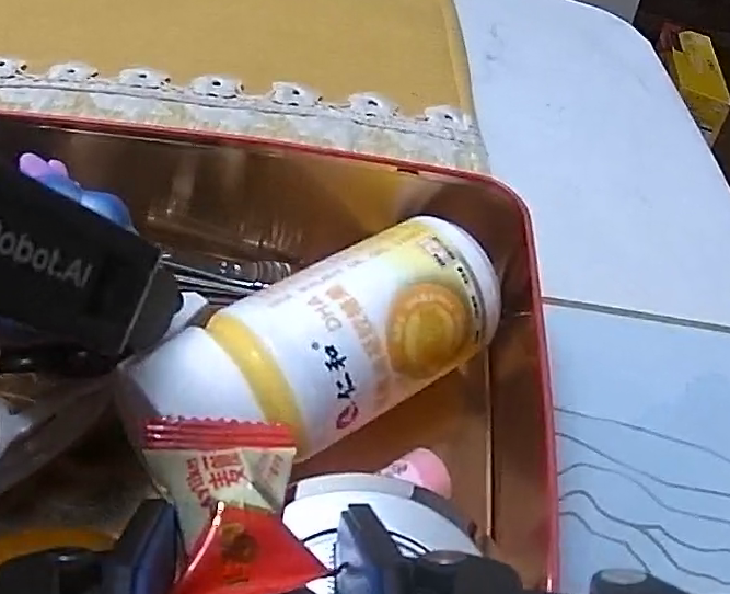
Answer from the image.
Operator: Is the spot at pixel (31, 240) more remote from the camera than the spot at pixel (326, 4)?
Robot: no
Operator: Is the spot at pixel (392, 33) more remote from the camera than the spot at pixel (192, 397)?
Robot: yes
Operator: Is the spot at pixel (461, 236) more remote from the camera than the spot at pixel (526, 102)?
Robot: no
Operator: Please tell me the depth of the spot at pixel (22, 497) as seen from the camera. Use a full sentence.
Robot: The spot at pixel (22, 497) is at a depth of 7.9in.
Operator: How far off is the spot at pixel (461, 236) from the spot at pixel (326, 4)? Reply in plain English.
Robot: Straight-line distance, the spot at pixel (326, 4) to the spot at pixel (461, 236): 9.5in.
